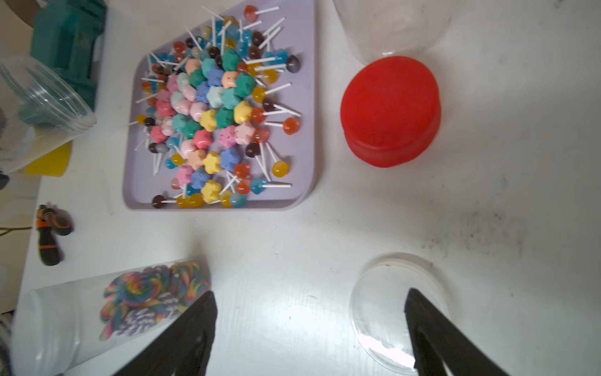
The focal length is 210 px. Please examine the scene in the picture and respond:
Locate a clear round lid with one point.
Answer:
(383, 286)

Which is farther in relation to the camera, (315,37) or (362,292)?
(315,37)

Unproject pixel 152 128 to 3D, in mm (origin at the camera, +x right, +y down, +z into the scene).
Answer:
(-205, -69, 282)

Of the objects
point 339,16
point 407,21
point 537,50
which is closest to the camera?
point 537,50

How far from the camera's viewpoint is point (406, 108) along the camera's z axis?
0.135 meters

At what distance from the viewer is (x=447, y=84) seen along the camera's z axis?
155mm

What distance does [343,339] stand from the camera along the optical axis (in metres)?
0.165

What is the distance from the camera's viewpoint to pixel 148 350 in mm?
65

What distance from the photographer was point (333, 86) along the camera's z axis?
19.1 centimetres

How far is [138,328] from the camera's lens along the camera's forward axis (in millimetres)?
174

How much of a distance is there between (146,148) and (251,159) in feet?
0.595

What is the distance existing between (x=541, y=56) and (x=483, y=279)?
0.138 meters

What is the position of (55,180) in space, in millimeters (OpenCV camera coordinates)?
(-500, -6, 421)

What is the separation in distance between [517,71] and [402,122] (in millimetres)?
84

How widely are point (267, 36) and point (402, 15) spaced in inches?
5.27

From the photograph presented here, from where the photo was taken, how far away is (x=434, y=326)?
74 millimetres

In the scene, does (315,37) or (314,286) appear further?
(315,37)

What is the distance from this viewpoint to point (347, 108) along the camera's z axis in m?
0.152
